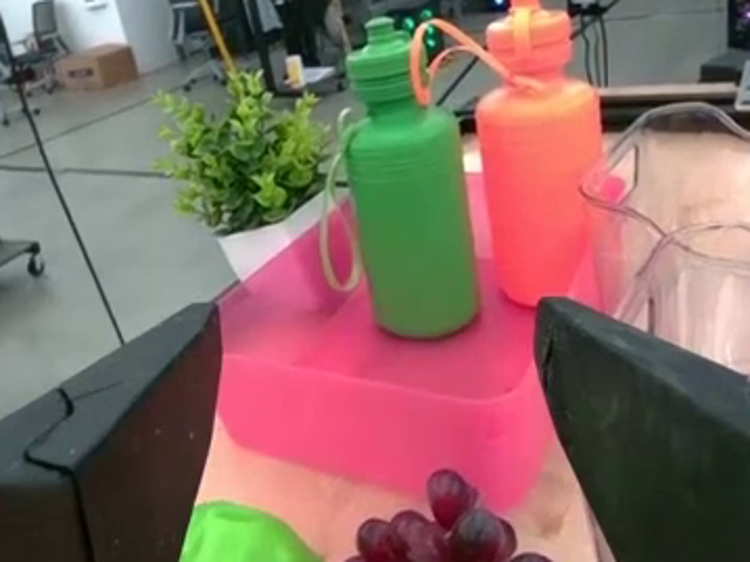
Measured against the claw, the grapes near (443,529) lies right.
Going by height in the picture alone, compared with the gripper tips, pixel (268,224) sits higher.
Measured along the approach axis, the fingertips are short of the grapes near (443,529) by 10.1 cm.
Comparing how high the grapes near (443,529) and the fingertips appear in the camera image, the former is lower.
